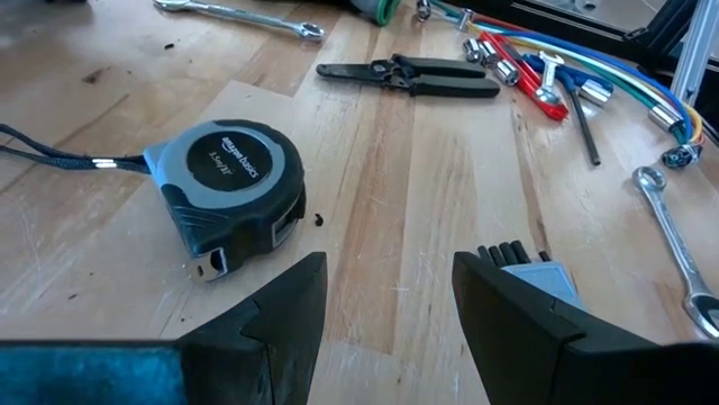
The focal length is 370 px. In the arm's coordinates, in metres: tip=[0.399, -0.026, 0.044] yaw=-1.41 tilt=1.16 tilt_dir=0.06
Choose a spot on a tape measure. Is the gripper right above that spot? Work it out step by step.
Tape measure: at (226, 170)
Spot straight below the gripper: (358, 344)
Error right in the picture ≈ -0.063 m
Error up in the picture ≈ 0.051 m
Picture right, in the arm's axes = (cos(yaw), sin(yaw)) = (cos(-1.41), sin(-1.41)) = (0.160, -0.987)
Picture up, in the arm's axes = (-sin(yaw), cos(yaw)) = (0.987, 0.160)
Move = error right * picture right + error up * picture up = -0.063 * (0.160, -0.987) + 0.051 * (0.987, 0.160) = (0.040, 0.070) m
Goal = tip + move = (0.399, -0.026) + (0.040, 0.070) = (0.439, 0.044) m
Length of the move = sqrt(0.040^2 + 0.070^2) = 0.081 m
Lined up (within 0.02 m)? 0.081 >= 0.02, so no
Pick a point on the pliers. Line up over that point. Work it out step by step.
Pliers: at (425, 77)
Spot straight below the gripper: (358, 344)
Error right in the picture ≈ 0.050 m
Error up in the picture ≈ 0.221 m
Picture right, in the arm's axes = (cos(yaw), sin(yaw)) = (cos(-1.41), sin(-1.41)) = (0.160, -0.987)
Picture up, in the arm's axes = (-sin(yaw), cos(yaw)) = (0.987, 0.160)
Move = error right * picture right + error up * picture up = 0.050 * (0.160, -0.987) + 0.221 * (0.987, 0.160) = (0.226, -0.014) m
Goal = tip + move = (0.399, -0.026) + (0.226, -0.014) = (0.625, -0.040) m
Length of the move = sqrt(0.226^2 + (-0.014)^2) = 0.226 m
Already lined up (within 0.02 m)? 0.226 >= 0.02, so no
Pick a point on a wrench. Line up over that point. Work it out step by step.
Wrench: at (700, 299)
Spot straight below the gripper: (358, 344)
Error right in the picture ≈ 0.196 m
Error up in the picture ≈ 0.043 m
Picture right, in the arm's axes = (cos(yaw), sin(yaw)) = (cos(-1.41), sin(-1.41)) = (0.160, -0.987)
Picture up, in the arm's axes = (-sin(yaw), cos(yaw)) = (0.987, 0.160)
Move = error right * picture right + error up * picture up = 0.196 * (0.160, -0.987) + 0.043 * (0.987, 0.160) = (0.074, -0.187) m
Goal = tip + move = (0.399, -0.026) + (0.074, -0.187) = (0.473, -0.213) m
Length of the move = sqrt(0.074^2 + (-0.187)^2) = 0.201 m
Already lined up (within 0.02 m)? 0.201 >= 0.02, so no
